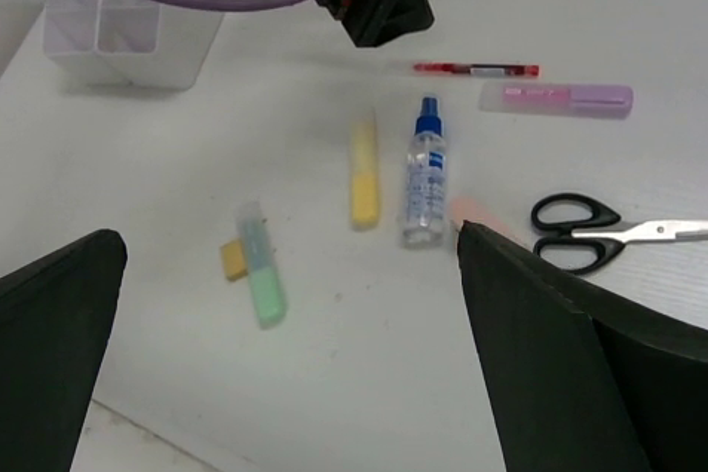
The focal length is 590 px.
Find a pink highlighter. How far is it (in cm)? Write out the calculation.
Location: (506, 97)
Edges: (481, 97), (633, 102)
Size in pixels = √((633 − 481)² + (102 − 97)²) = 152 px
Physical size ≈ 11.8 cm
Depth = focal length × physical size / size in pixels = 590 × 11.8 / 152 = 45.8 cm
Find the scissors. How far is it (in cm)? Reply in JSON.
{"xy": [601, 233], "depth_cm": 42.5}
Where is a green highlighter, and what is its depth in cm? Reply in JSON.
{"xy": [269, 300], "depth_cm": 49.9}
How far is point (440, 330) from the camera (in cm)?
44.5
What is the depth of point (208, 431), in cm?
48.1
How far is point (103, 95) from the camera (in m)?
0.731
